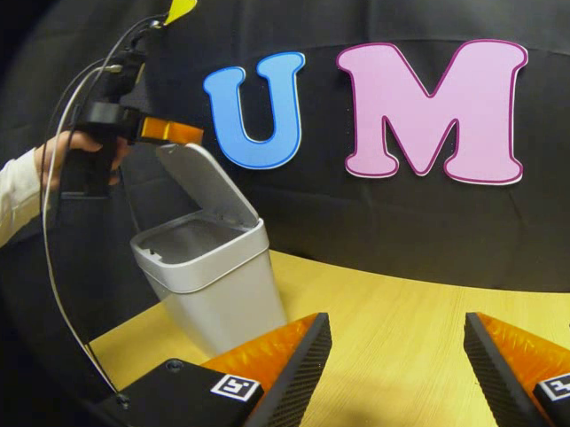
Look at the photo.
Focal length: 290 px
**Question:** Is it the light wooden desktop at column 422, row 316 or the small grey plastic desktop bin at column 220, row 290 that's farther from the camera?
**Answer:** the light wooden desktop

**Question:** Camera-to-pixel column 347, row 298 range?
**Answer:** 68.0 centimeters

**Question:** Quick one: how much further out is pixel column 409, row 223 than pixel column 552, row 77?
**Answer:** 33.0 centimeters

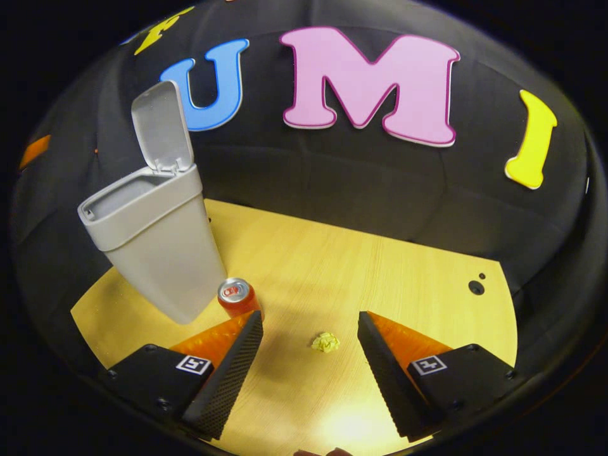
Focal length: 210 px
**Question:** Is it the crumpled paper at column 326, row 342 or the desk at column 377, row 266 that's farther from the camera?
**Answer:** the desk

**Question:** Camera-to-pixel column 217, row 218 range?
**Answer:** 60.9 centimeters

